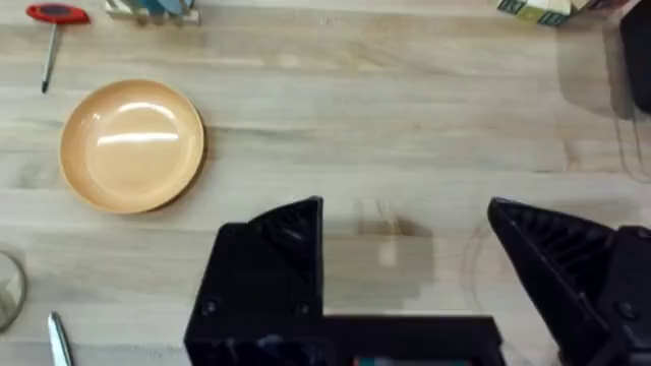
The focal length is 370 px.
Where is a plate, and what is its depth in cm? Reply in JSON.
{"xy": [132, 137], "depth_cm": 48.5}
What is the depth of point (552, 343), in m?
0.457
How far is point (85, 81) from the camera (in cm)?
49.8
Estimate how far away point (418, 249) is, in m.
0.472
